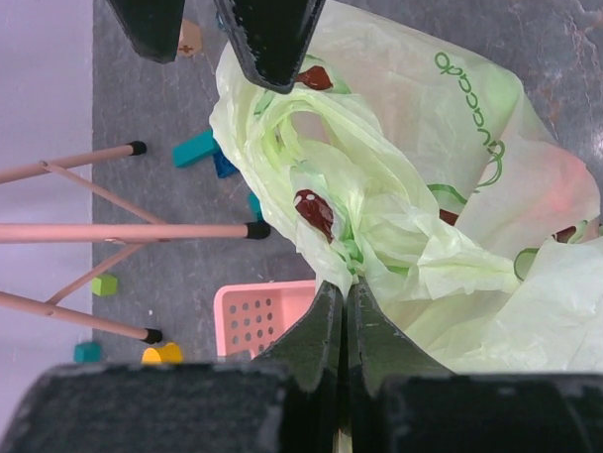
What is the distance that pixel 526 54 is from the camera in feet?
1.059

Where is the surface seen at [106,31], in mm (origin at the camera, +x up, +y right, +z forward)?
(299, -296, 694)

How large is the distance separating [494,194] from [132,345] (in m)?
0.583

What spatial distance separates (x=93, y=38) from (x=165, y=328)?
472 mm

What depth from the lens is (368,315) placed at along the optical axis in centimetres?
9.9

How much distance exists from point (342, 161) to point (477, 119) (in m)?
0.098

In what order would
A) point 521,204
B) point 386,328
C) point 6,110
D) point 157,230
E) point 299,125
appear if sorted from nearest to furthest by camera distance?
point 386,328
point 299,125
point 521,204
point 157,230
point 6,110

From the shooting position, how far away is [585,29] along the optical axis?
297 millimetres

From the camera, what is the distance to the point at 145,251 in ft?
2.050

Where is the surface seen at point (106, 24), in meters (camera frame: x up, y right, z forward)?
(0.310, -0.296, 0.694)

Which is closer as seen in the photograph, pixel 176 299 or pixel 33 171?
pixel 33 171

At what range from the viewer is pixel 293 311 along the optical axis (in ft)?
1.488

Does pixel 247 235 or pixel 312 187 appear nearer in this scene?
pixel 312 187

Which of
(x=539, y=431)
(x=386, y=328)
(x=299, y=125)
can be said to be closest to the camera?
(x=539, y=431)

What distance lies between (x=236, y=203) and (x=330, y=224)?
0.393 meters

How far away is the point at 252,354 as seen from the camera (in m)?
0.417

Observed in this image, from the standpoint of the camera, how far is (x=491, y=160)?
21.3 cm

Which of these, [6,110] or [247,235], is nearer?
[247,235]

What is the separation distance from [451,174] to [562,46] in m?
0.192

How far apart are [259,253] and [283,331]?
0.095 m

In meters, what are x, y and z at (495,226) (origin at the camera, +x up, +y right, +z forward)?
(0.000, 0.093, 0.196)

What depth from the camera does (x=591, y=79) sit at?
11.60 inches

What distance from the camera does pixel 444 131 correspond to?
0.215m
